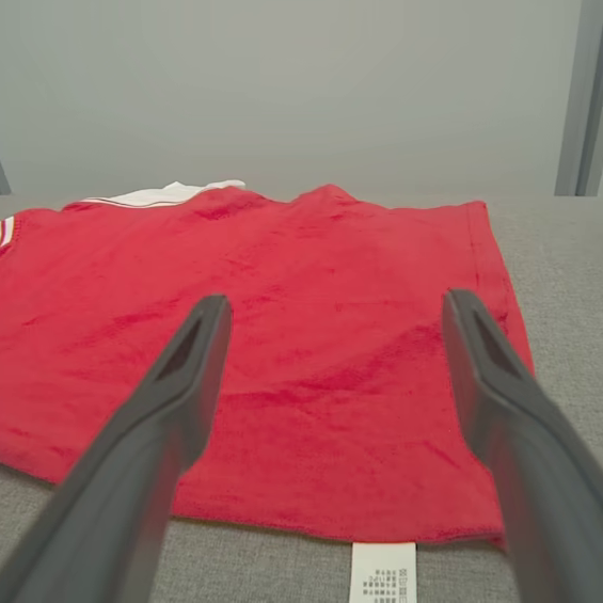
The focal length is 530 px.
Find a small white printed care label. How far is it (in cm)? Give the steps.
Pixel: (384, 561)
Opposite edges: (351, 573), (415, 573)
Apparent span = 415 - 351 = 64 px
True span ≈ 2.4 cm
Depth = focal length · true span / apparent span = 530 · 2.4 / 64 = 19.9 cm
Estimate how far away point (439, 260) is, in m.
0.369
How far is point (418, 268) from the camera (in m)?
0.356
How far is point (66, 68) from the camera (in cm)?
83.0
